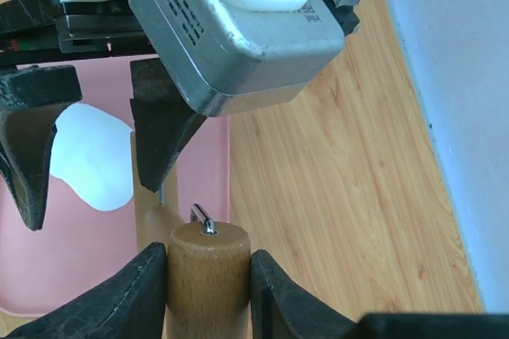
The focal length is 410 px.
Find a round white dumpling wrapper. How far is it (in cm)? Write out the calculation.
Position in the image: (90, 159)
Edges: (91, 106), (91, 206)
Apparent span = 206 − 106 = 100 px
Physical span ≈ 9.7 cm
Distance from the camera = focal length × physical span ÷ apparent span = 410 × 9.7 ÷ 100 = 39.8 cm
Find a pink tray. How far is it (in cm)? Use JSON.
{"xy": [48, 263], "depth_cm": 36.4}
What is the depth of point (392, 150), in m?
0.54
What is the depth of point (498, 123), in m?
0.50
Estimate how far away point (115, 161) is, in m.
0.40
